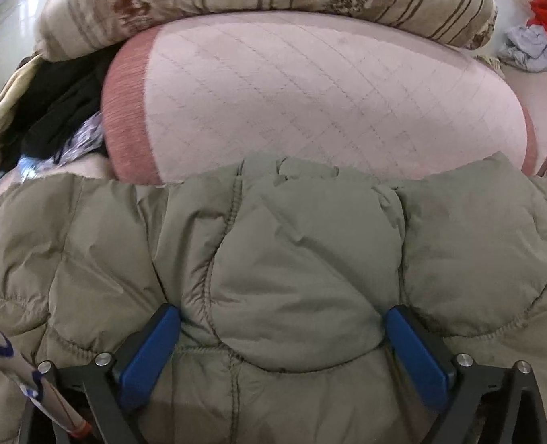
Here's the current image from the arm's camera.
**Estimate how far from the lens the quilted pillow @ (308, 99) is. (Unit: mm) Roughly is fine. Return JSON.**
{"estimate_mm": 246}

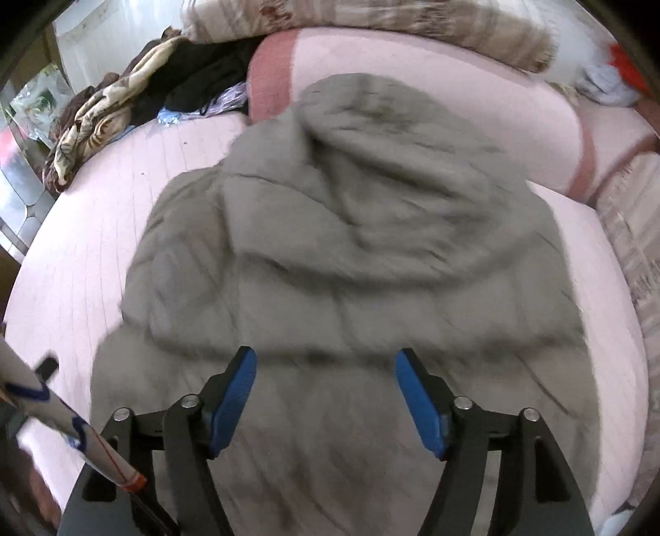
**Estimate how far from the lens the grey-olive padded jacket @ (354, 231) is. (Unit: mm) Roughly is fine. Return JSON.**
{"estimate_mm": 151}

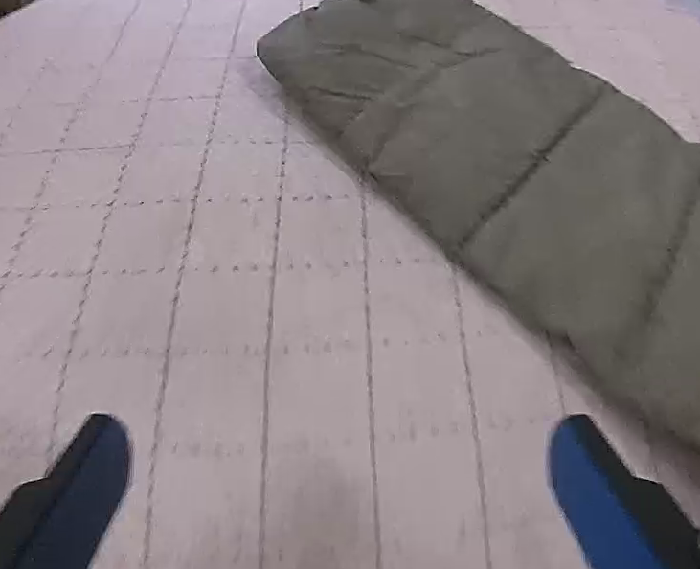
**Estimate how far from the lens the jacket @ (583, 166) is. (Unit: mm) Roughly is fine. Return JSON.**
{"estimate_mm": 242}

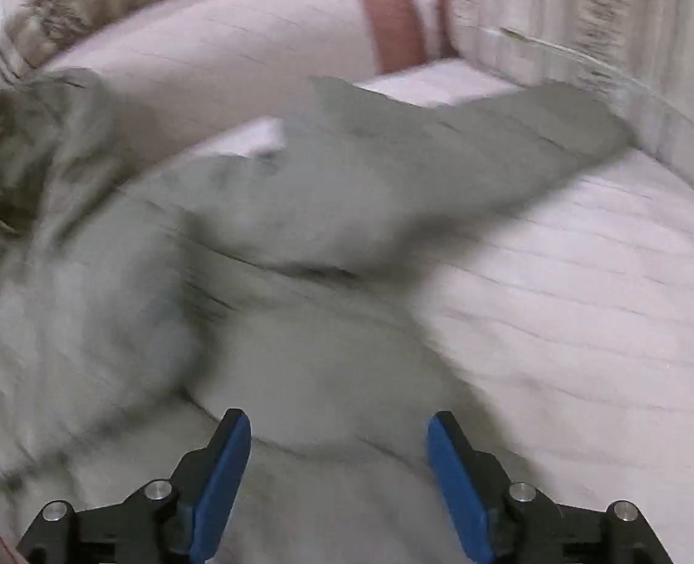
**Estimate how far from the lens the jacket @ (222, 240) is. (Unit: mm) Roughly is fine. Return JSON.**
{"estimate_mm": 212}

